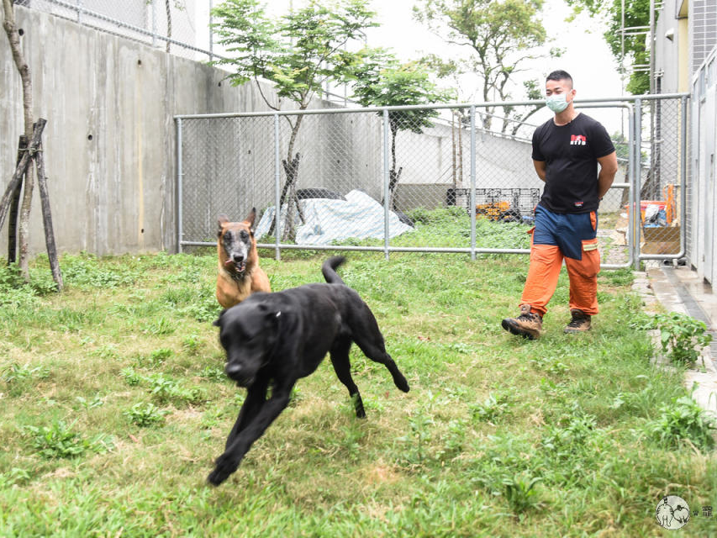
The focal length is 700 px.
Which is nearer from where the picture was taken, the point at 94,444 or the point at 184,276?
the point at 94,444

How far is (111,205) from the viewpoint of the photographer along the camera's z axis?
362 inches

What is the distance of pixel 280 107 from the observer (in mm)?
13006

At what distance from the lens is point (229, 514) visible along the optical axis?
2.38 metres

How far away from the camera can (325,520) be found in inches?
92.3

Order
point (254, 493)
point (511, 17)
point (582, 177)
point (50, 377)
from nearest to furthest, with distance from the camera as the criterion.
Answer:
point (254, 493), point (50, 377), point (582, 177), point (511, 17)

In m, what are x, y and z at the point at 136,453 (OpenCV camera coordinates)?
(-0.94, 0.78, 2.97)

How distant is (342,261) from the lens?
388 cm

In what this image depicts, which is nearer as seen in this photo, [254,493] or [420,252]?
[254,493]

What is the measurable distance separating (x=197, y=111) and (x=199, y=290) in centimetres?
541

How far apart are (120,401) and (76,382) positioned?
42cm

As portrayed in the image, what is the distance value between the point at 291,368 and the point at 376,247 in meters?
6.82

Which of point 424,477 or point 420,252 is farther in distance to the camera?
point 420,252

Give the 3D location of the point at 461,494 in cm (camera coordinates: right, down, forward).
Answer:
(37, 82, 252)

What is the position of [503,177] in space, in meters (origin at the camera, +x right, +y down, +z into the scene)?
(3.51, -2.20, 16.73)

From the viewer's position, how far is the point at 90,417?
11.2 ft

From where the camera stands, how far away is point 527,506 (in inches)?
94.7

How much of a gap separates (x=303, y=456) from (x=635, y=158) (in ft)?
21.6

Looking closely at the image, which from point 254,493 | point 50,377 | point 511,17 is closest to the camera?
point 254,493

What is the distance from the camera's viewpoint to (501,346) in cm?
479

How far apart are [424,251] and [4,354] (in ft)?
19.7

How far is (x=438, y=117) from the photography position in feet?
45.7

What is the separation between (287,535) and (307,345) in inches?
32.8
